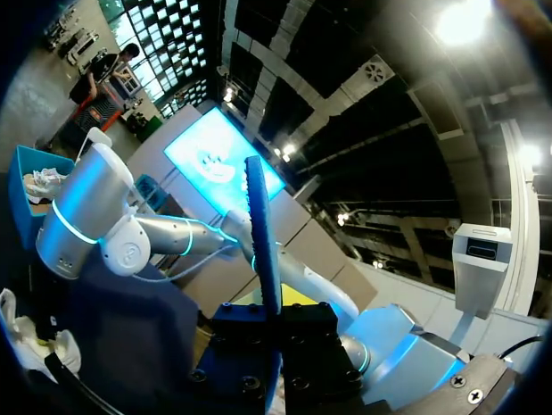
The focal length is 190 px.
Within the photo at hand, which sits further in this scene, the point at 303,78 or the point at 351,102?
the point at 303,78

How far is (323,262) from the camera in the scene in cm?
215.7

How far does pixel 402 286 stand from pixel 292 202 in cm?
204.9

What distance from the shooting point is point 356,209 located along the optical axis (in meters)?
6.723

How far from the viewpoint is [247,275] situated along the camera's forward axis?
2.047 metres

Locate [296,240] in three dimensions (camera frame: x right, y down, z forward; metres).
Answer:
(0.232, 0.374, 2.112)

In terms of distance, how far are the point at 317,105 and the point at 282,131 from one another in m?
2.134

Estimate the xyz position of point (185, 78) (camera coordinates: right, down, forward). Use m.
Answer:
(-3.785, -5.467, 5.895)

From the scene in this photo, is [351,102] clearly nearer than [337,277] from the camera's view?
No

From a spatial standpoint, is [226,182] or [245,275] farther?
[245,275]

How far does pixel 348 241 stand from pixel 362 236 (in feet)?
2.445

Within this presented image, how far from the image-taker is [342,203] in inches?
280.36

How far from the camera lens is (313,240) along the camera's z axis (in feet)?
7.080

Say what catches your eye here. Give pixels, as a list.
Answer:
- insole (262, 226)

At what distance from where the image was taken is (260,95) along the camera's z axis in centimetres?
599.7

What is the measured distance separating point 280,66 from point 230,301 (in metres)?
6.092

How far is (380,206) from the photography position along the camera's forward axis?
576.4cm

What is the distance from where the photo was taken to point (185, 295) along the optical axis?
869 mm
